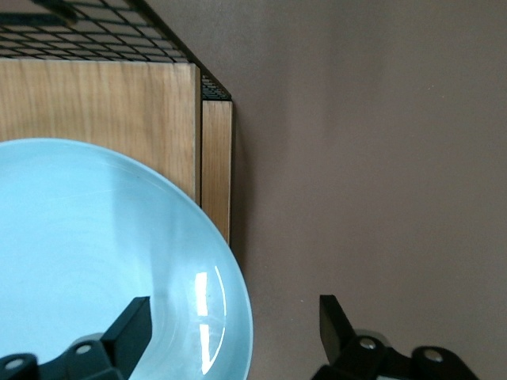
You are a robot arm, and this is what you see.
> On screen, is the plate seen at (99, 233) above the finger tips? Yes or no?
Yes.
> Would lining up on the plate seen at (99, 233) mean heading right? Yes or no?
No.
